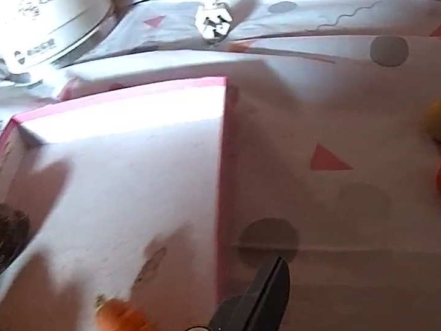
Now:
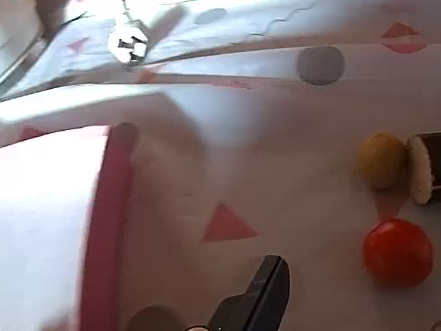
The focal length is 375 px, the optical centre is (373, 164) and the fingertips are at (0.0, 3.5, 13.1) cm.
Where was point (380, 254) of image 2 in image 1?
out of view
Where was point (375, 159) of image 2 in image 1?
out of view
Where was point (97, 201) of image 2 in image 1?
[223, 132]
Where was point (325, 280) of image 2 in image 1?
[408, 200]
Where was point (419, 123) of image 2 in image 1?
out of view
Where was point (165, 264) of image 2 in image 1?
[277, 187]
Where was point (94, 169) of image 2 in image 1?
[218, 107]
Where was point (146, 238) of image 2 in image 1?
[256, 168]
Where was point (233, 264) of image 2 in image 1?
[335, 187]
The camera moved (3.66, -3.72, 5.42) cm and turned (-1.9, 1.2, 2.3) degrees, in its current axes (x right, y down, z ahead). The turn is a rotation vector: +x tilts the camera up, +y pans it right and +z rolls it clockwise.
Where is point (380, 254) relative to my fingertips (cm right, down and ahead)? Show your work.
Same point in image 1: out of view, so can't triangulate
Depth ≈ 14.9 cm
Right of the camera = (x - centre x) · depth / focal length = (380 - 373) · 14.9 / 375 = 0.3 cm
Down from the camera = (y - centre y) · depth / focal length = (254 - 164) · 14.9 / 375 = 3.6 cm
Offset = (right, down, depth) - fingertips = (0.3, 3.6, 14.9) - (0.0, 3.5, 13.1) = (0.3, 0.1, 1.8) cm
Would closing now pinch that exact spot? no
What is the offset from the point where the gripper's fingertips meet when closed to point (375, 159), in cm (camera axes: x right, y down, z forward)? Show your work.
Same point in image 1: out of view, so can't triangulate
Depth ≈ 18.3 cm
Right of the camera = (x - centre x) · depth / focal length = (375 - 373) · 18.3 / 375 = 0.1 cm
Down from the camera = (y - centre y) · depth / focal length = (159 - 164) · 18.3 / 375 = -0.2 cm
Offset = (right, down, depth) - fingertips = (0.1, -0.2, 18.3) - (0.0, 3.5, 13.1) = (0.1, -3.7, 5.2) cm
Would closing now pinch that exact spot? no
